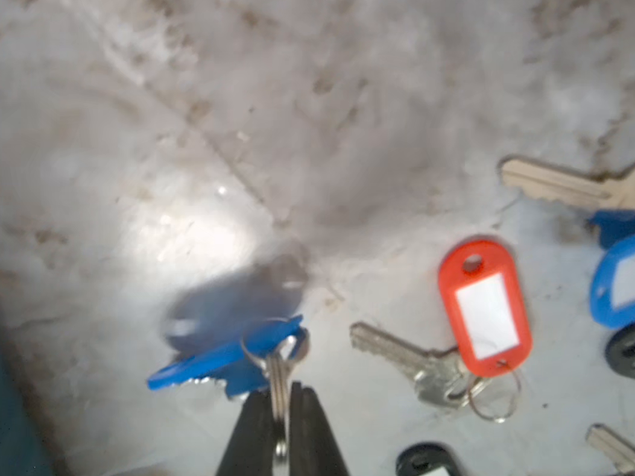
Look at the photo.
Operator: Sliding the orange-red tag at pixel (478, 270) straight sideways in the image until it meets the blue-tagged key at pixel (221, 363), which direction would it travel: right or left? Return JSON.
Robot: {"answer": "left"}
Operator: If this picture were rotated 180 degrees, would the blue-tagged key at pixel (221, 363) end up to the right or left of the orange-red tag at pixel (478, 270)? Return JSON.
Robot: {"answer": "right"}
